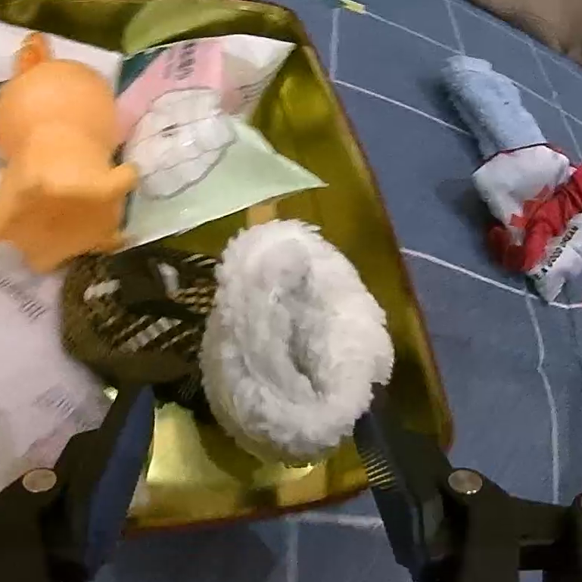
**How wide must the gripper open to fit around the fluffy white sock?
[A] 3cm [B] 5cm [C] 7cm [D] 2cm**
B

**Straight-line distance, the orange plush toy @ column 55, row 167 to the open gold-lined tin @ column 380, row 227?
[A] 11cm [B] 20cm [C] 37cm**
A

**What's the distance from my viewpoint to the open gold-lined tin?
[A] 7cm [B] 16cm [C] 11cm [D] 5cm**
B

